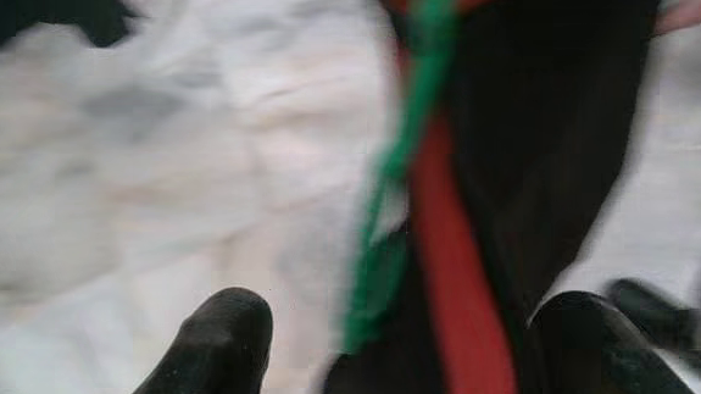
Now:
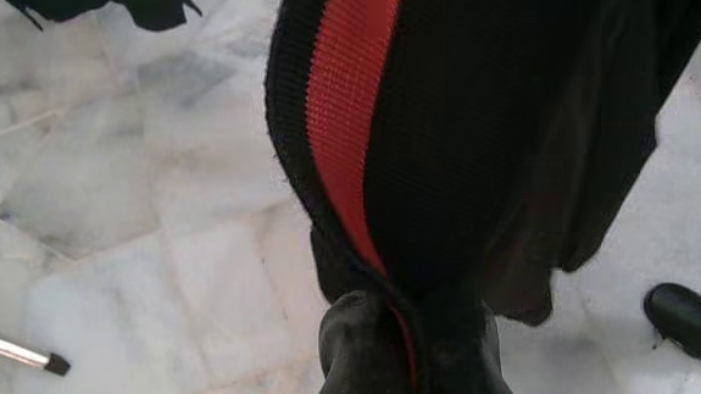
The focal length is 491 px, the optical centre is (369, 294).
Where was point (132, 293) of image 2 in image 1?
[96, 335]
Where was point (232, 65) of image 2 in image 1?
[180, 97]
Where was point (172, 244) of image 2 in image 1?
[134, 282]
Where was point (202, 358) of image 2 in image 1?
out of view
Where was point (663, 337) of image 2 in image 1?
hidden
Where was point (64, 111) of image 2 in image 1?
[10, 154]
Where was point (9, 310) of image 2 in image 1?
out of view
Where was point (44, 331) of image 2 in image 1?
[6, 382]
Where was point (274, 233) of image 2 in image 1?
[237, 262]
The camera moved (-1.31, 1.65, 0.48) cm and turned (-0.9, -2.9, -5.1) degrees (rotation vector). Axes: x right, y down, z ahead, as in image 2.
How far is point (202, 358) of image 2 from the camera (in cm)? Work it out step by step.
Match in image 1: out of view, so can't triangulate
Estimated depth ≈ 73.2 cm
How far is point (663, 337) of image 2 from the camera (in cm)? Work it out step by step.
Match in image 1: hidden, so can't triangulate
Estimated depth ≈ 62.5 cm
